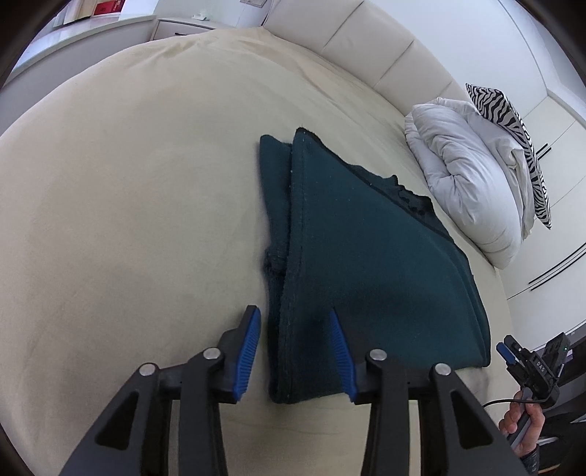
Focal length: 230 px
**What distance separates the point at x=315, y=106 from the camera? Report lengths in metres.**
0.349 m.

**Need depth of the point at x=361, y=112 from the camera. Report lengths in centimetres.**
56.2 cm.

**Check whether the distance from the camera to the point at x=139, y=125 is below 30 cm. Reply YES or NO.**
YES.

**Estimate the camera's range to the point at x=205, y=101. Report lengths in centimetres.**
19.0 cm.

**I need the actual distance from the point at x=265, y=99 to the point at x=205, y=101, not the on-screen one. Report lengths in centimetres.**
10.2 cm.

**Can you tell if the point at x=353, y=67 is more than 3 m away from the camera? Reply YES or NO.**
NO.

